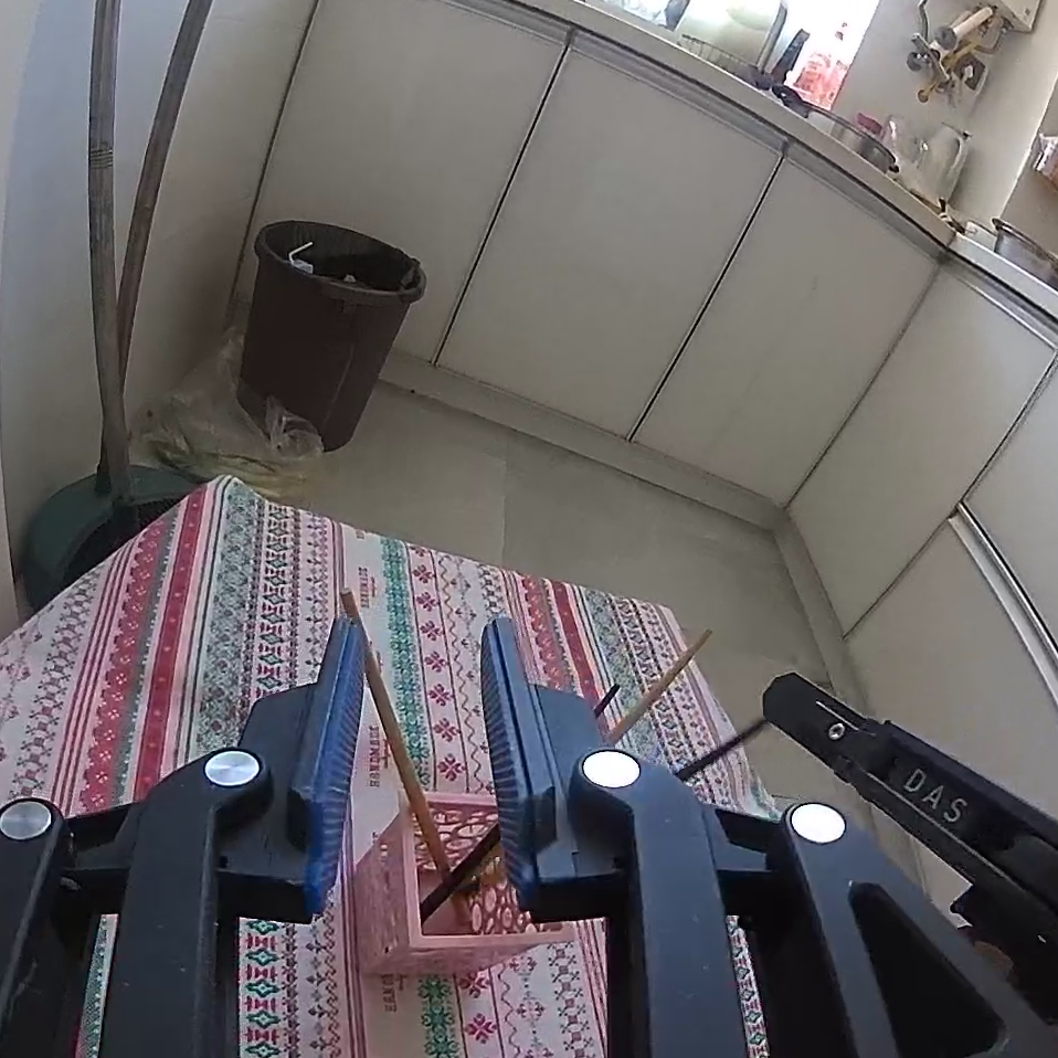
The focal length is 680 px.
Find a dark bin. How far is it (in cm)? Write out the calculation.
Position in the image: (319, 332)
Edge pixels: (253, 295), (384, 360)
Size in pixels = √((384 - 253)² + (360 - 295)²) = 146 px
Actual size ≈ 20.8 cm
Distance from the camera = focal length × actual size / size in pixels = 680 × 20.8 / 146 = 96.9 cm
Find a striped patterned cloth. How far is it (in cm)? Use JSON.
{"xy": [258, 602], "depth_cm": 45.4}
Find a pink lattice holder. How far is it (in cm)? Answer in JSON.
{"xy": [412, 947], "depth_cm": 22.3}
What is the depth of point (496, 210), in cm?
103.9
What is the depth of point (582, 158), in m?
0.971
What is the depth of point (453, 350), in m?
1.192
